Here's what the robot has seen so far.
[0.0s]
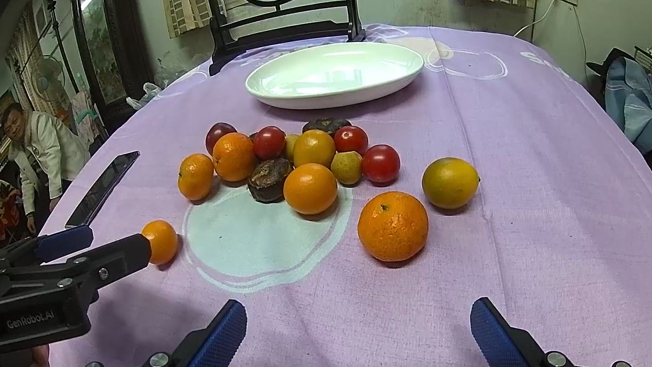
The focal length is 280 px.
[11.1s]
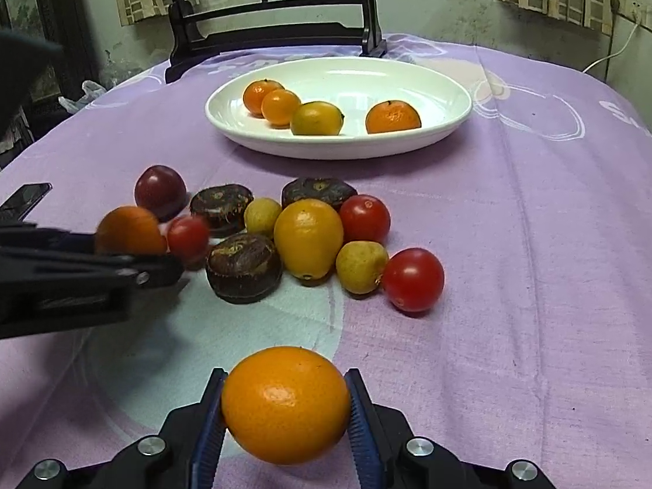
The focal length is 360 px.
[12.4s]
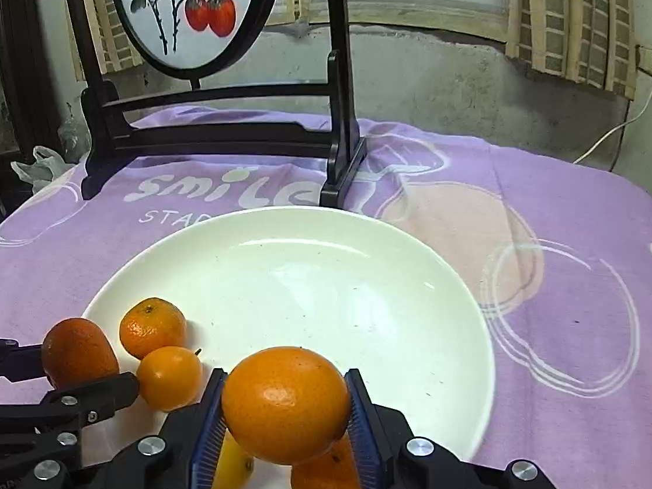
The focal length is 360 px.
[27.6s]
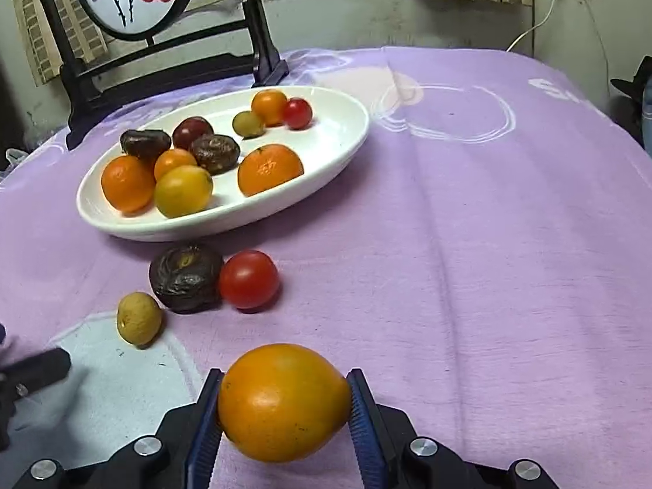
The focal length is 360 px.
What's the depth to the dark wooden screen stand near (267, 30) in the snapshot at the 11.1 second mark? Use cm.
48.3cm

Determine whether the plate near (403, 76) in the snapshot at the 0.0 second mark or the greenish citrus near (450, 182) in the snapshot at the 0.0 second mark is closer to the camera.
The greenish citrus

